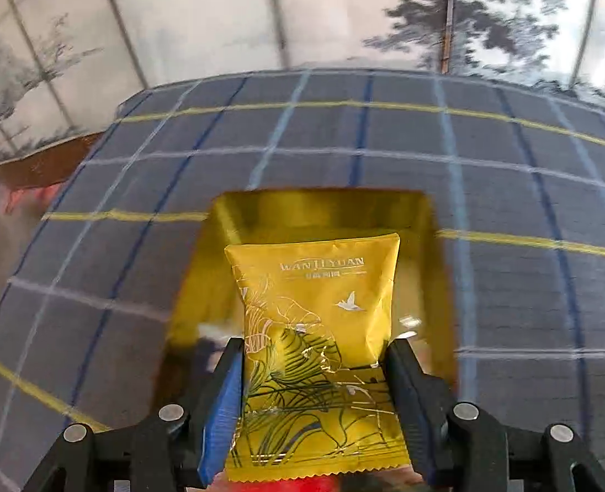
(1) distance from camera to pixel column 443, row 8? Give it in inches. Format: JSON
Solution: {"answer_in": 27.7}
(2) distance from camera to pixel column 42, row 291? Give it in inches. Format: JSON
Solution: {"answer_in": 12.2}
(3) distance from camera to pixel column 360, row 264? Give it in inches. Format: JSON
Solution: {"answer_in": 5.1}
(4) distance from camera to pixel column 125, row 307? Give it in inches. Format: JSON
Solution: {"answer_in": 11.1}
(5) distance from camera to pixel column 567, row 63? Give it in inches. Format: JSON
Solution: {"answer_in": 29.0}
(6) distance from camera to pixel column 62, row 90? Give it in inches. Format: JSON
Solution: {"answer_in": 40.9}
